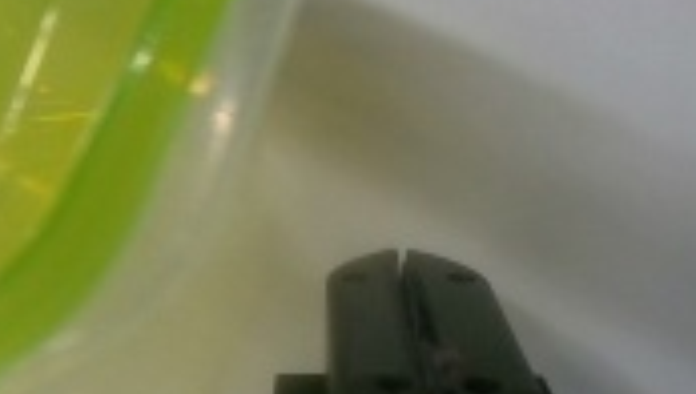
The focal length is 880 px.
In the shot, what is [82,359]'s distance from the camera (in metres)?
0.121

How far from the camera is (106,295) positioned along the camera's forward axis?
12.6 centimetres

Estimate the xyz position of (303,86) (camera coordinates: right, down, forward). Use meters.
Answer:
(-0.008, -0.019, 0.155)

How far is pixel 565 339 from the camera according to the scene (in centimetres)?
12.1

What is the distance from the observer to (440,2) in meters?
0.159

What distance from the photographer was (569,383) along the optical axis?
4.62 inches

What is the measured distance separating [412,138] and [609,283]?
0.130ft

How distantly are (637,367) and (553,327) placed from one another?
12 millimetres

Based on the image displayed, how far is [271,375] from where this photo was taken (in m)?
0.126

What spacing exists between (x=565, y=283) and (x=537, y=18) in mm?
50

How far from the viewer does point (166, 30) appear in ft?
0.518

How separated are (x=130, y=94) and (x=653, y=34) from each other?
0.087 metres

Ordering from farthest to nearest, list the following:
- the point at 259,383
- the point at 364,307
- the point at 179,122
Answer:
1. the point at 179,122
2. the point at 259,383
3. the point at 364,307

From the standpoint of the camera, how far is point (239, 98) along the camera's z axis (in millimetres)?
150

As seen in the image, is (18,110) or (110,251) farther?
(18,110)

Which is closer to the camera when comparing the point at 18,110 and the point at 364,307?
the point at 364,307

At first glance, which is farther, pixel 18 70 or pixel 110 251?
pixel 18 70

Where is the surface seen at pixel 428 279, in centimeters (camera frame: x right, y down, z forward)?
(0.9, 0.9, 9.6)

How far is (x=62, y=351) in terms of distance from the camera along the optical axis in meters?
0.122

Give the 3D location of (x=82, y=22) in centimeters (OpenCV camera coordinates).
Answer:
(-5.0, -3.3, 16.7)

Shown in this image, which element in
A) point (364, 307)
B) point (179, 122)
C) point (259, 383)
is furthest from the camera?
point (179, 122)

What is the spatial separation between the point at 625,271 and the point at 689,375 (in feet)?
0.057

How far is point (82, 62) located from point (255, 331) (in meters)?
0.065
